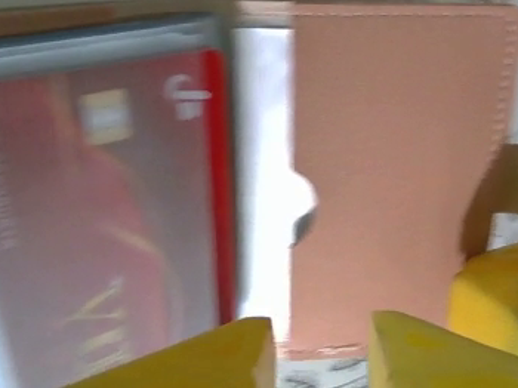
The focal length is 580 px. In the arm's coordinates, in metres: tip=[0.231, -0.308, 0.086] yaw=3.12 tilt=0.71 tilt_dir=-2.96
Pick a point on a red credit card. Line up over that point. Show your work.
Red credit card: at (101, 175)
Where the gripper would land: (166, 225)
Error right in the image ≈ -0.013 m
Error up in the image ≈ 0.017 m
Image right, in the arm's axes = (cos(yaw), sin(yaw)) = (cos(3.12), sin(3.12)) = (-1.000, 0.022)
Image up, in the arm's axes = (-sin(yaw), cos(yaw)) = (-0.022, -1.000)
Move = error right × image right + error up × image up = -0.013 × (-1.000, 0.022) + 0.017 × (-0.022, -1.000) = (0.013, -0.017) m
New position = tip + move = (0.231, -0.308) + (0.013, -0.017) = (0.244, -0.325) m
Distance to move = √(0.013² + (-0.017)²) = 0.021 m
Lined up to begin with (within 0.02 m)? 0.021 ≥ 0.02, so no
